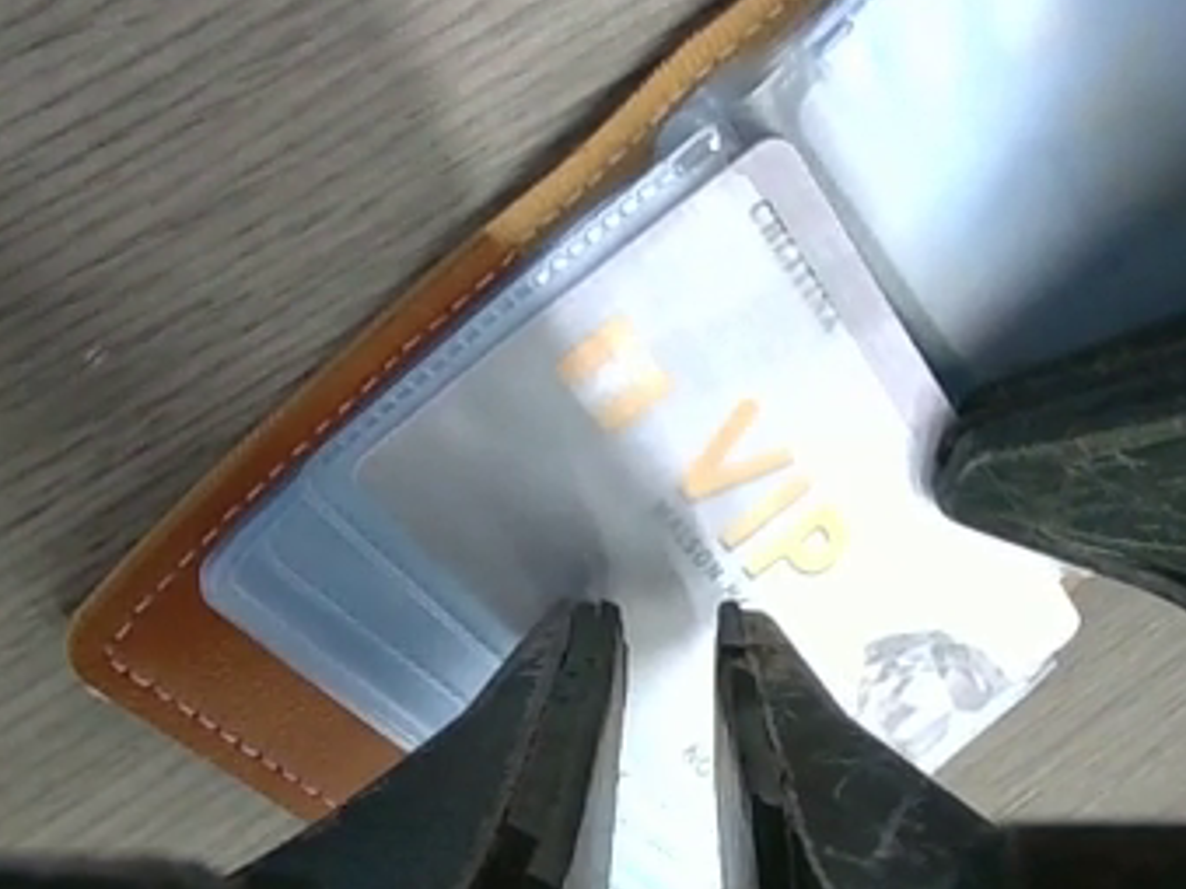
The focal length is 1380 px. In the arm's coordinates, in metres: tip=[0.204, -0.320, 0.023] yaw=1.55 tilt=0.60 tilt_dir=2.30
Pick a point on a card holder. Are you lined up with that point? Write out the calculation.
Card holder: pixel (1103, 36)
Going straight down, the gripper lands at: (637, 609)
Offset right in the image ≈ 0.053 m
Offset up in the image ≈ 0.059 m
Image right, in the arm's axes = (cos(yaw), sin(yaw)) = (cos(1.55), sin(1.55)) = (0.021, 1.000)
Image up, in the arm's axes = (-sin(yaw), cos(yaw)) = (-1.000, 0.021)
Move = offset right × image right + offset up × image up = 0.053 × (0.021, 1.000) + 0.059 × (-1.000, 0.021) = (-0.058, 0.054) m
New position = tip + move = (0.204, -0.320) + (-0.058, 0.054) = (0.146, -0.266) m
Length of the move = √((-0.058)² + 0.054²) = 0.079 m
Lined up (within 0.02 m)? 0.079 ≥ 0.02, so no
